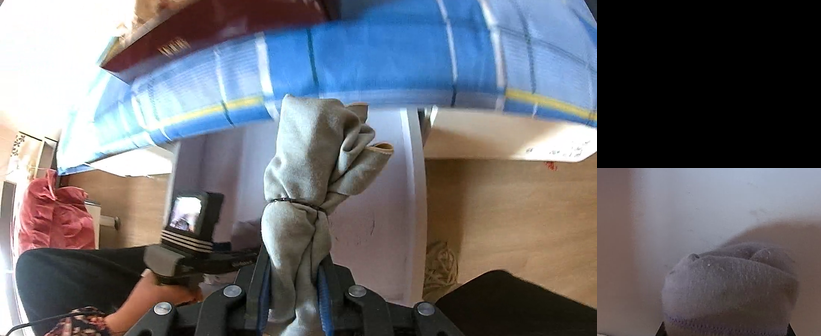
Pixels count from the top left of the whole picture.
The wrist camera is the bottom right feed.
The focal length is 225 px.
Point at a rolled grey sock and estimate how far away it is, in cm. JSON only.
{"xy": [727, 323], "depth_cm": 8.8}
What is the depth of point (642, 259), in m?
0.136
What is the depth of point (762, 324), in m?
0.090
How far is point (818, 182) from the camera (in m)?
0.142
